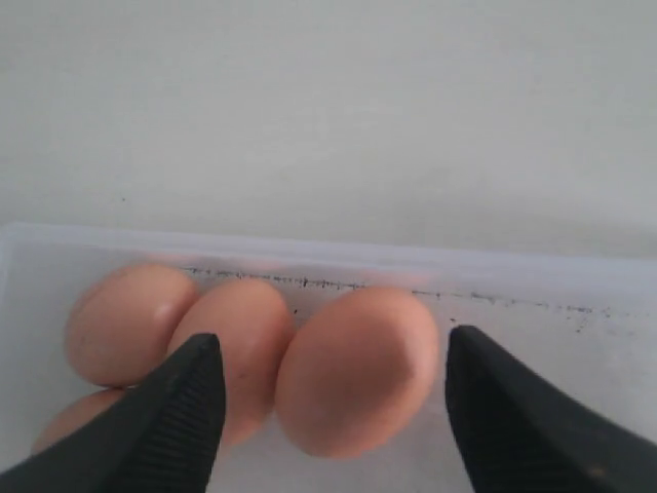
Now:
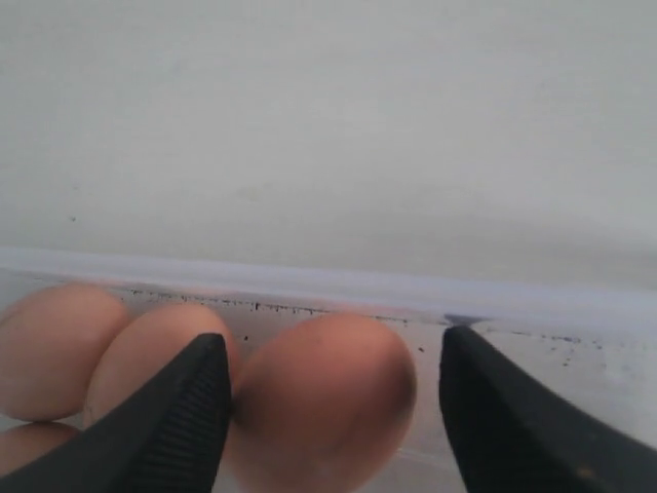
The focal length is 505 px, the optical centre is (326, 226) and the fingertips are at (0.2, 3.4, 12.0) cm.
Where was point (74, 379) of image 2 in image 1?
[148, 349]
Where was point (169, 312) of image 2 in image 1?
[229, 289]
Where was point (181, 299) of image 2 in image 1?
[236, 277]
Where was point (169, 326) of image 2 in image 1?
[228, 302]
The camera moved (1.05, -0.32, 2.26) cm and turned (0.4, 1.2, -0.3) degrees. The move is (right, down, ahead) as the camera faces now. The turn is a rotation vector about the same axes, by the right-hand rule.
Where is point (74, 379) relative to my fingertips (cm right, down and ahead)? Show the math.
In image 1: (148, 349)
Lens distortion: small
Without the rotation = (148, 349) rotated by (-0.4, -1.2, 0.3) degrees = (135, 353)
Disparity in x = 135 − 74 = 61 px
Pixels from centre = 135 − 326 = -191 px
Depth = (focal length × move right − pixels from centre × move ahead) / disparity = (505 × 1.05 − (-191) × 2.26) / 61 = (530.25 − (-431.66)) / 61 = 961.91 / 61 = 15.8 cm
Right of the camera = (x − centre x) × depth / focal length = (74 − 326) × 15.8 / 505 = -7.9 cm
Down from the camera = (y − centre y) × depth / focal length = (379 − 226) × 15.8 / 505 = 4.8 cm
Offset = (right, down, depth) − fingertips = (-7.9, 4.8, 15.8) − (0.2, 3.4, 12.0) = (-8.1, 1.4, 3.8) cm
Between the fingers? no
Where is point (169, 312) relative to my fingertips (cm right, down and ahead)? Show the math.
In image 1: (229, 289)
Lens distortion: small
Without the rotation = (229, 289) rotated by (-0.4, -1.2, 0.3) degrees = (218, 292)
Disparity in x = 218 − 169 = 49 px
Pixels from centre = 218 − 326 = -108 px
Depth = (focal length × move right − pixels from centre × move ahead) / disparity = (505 × 1.05 − (-108) × 2.26) / 49 = (530.25 − (-244.08)) / 49 = 774.33 / 49 = 15.8 cm
Right of the camera = (x − centre x) × depth / focal length = (169 − 326) × 15.8 / 505 = -4.9 cm
Down from the camera = (y − centre y) × depth / focal length = (312 − 226) × 15.8 / 505 = 2.7 cm
Offset = (right, down, depth) − fingertips = (-4.9, 2.7, 15.8) − (0.2, 3.4, 12.0) = (-5.1, -0.7, 3.8) cm
Between the fingers? no
